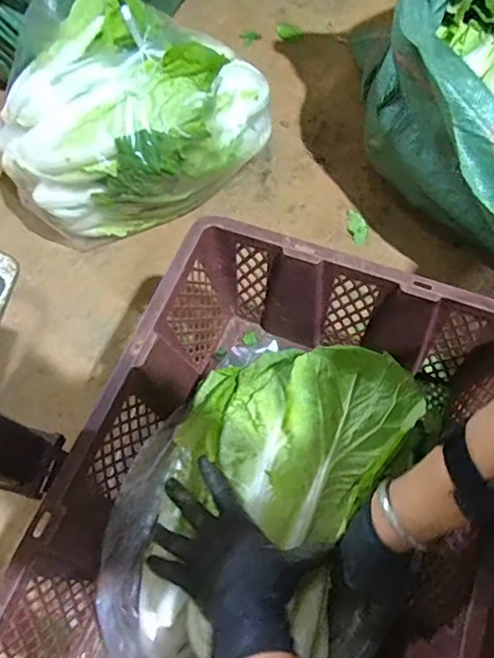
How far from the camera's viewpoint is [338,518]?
0.431 m

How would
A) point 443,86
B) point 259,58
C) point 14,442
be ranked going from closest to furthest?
point 14,442, point 443,86, point 259,58

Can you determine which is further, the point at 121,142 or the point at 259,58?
the point at 259,58

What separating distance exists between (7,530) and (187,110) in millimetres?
553

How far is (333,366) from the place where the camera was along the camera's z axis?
18.98 inches

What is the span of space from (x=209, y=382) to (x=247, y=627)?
25.1cm

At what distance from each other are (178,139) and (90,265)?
25.7cm

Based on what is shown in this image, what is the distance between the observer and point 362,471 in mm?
445

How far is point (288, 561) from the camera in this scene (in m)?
0.383

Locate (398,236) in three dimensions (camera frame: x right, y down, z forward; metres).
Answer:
(0.231, -0.141, 0.775)

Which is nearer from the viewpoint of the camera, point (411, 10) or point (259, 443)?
point (259, 443)

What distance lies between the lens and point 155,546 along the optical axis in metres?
0.445

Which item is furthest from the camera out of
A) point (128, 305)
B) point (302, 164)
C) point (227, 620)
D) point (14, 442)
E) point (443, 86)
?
point (302, 164)

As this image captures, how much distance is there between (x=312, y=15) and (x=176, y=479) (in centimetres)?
92.4

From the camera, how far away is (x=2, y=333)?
2.458 ft

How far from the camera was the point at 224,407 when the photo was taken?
1.616 ft

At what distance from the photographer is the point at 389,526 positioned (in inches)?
14.13

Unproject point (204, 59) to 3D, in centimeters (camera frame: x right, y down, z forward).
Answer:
(-4.7, -31.3, 62.3)

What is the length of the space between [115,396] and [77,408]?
275 millimetres

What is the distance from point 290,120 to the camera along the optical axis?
0.899m

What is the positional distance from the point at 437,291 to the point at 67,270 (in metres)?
0.553

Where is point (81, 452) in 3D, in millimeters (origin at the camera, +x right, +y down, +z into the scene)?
(-137, 104, 433)

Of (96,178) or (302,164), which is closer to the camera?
(96,178)
